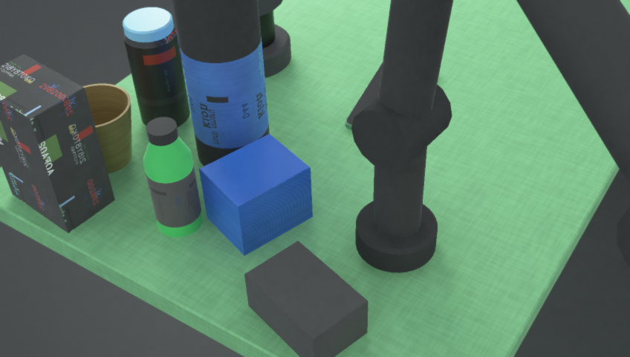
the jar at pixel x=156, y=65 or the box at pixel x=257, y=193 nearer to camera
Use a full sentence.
Between the jar at pixel x=156, y=65 and the box at pixel x=257, y=193, the lens is nearest to the box.
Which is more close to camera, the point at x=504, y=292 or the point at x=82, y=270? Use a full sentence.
Between the point at x=504, y=292 and the point at x=82, y=270, the lens is nearest to the point at x=504, y=292.
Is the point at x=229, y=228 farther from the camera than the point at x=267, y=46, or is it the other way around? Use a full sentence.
Between the point at x=229, y=228 and the point at x=267, y=46, the more distant from the lens is the point at x=267, y=46.
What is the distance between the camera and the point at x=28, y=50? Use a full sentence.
The z-distance from the camera to the point at x=28, y=50 is 253.2 centimetres.
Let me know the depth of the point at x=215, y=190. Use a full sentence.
Seen from the camera, the point at x=215, y=190 lies at a depth of 82.6 centimetres.
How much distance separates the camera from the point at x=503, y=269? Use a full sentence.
The estimated depth of the point at x=503, y=269 from the camera is 81.9 centimetres.
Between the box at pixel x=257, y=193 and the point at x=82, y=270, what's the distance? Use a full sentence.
The box at pixel x=257, y=193 and the point at x=82, y=270 sit about 115.1 centimetres from each other.
